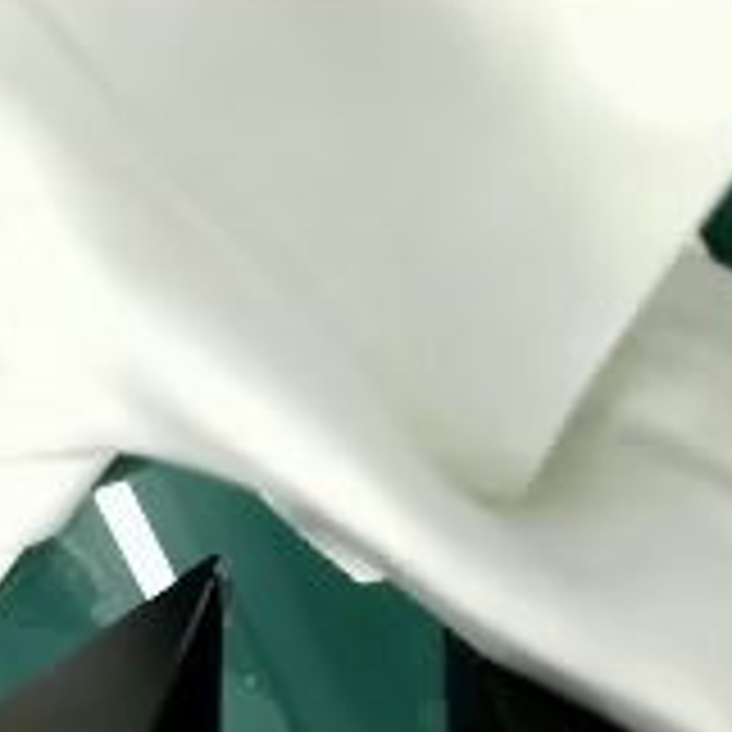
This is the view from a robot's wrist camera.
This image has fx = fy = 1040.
In the depth comparison of the surface at (20,602) and the surface at (475,79), the closer one is the surface at (475,79).
The surface at (220,725) sits deeper in the scene than the surface at (529,711), by 0.035 metres.
The segment joining the surface at (529,711) and the surface at (693,47) has a length of 0.069 metres.
The surface at (693,47) has a depth from the camera of 0.093 metres.
Relative to the camera, the surface at (652,43) sits at a depth of 0.095 metres.
Relative to the camera, the surface at (488,111) sits at a depth of 0.104 metres.
